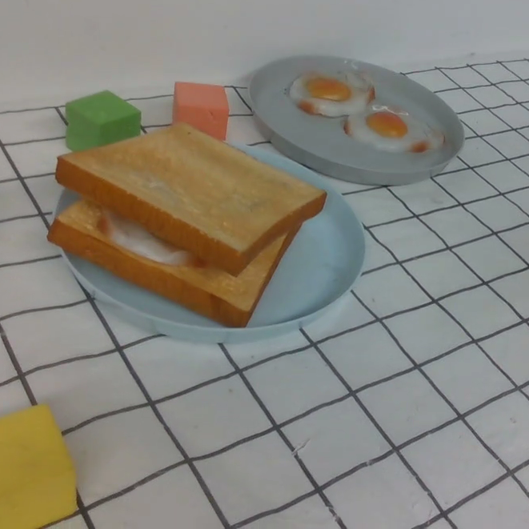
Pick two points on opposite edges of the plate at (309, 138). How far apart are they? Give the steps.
Real size ≈ 18.9 cm
Edge pixels: (250, 98), (463, 145)
Size in pixels = √((463 - 250)² + (145 - 98)²) = 218 px
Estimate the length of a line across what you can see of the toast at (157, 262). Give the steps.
Real size ≈ 11.8 cm
Edge pixels: (63, 249), (270, 279)
Size in pixels = √((270 - 63)² + (279 - 249)²) = 209 px
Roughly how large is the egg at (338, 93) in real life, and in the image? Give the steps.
Real size ≈ 8.1 cm
Edge pixels: (289, 95), (374, 93)
Size in pixels = √((374 - 289)² + (95 - 93)²) = 85 px
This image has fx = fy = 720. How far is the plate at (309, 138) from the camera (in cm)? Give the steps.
Distance from the camera = focal length × real size / size in pixels = 720 × 18.9 / 218 = 62.4 cm
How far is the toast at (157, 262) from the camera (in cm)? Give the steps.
Distance from the camera = focal length × real size / size in pixels = 720 × 11.8 / 209 = 40.7 cm
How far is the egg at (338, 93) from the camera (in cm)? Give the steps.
Distance from the camera = focal length × real size / size in pixels = 720 × 8.1 / 85 = 68.6 cm
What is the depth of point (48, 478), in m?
0.30
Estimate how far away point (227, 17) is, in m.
0.60
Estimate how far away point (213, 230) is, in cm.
40.2
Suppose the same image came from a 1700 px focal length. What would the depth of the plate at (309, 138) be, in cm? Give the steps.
Distance from the camera = focal length × real size / size in pixels = 1700 × 18.9 / 218 = 147.4 cm
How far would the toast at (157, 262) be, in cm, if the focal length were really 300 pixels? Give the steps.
Distance from the camera = focal length × real size / size in pixels = 300 × 11.8 / 209 = 16.9 cm
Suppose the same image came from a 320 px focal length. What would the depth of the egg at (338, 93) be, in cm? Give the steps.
Distance from the camera = focal length × real size / size in pixels = 320 × 8.1 / 85 = 30.5 cm
